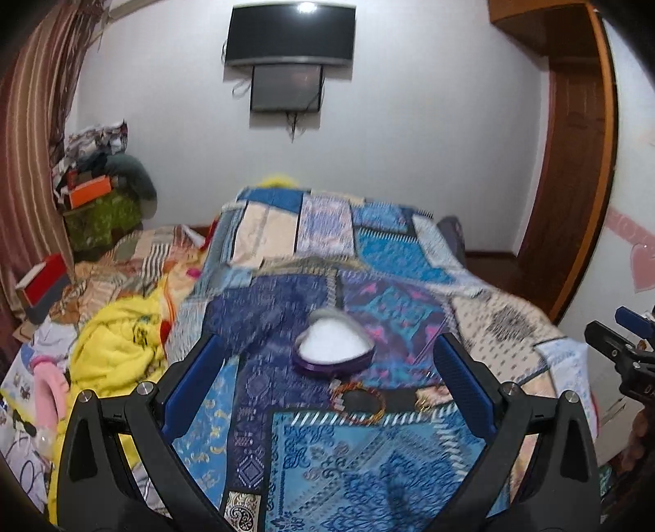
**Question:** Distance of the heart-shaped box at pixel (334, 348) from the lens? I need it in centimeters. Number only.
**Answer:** 29.8

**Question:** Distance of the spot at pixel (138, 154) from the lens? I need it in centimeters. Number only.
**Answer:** 120.5

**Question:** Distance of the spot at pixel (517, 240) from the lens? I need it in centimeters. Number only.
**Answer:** 184.9

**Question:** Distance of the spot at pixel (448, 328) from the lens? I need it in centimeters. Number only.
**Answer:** 36.7

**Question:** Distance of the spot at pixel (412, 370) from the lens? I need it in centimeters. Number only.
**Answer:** 30.4

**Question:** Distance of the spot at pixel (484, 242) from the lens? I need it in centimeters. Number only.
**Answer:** 185.8

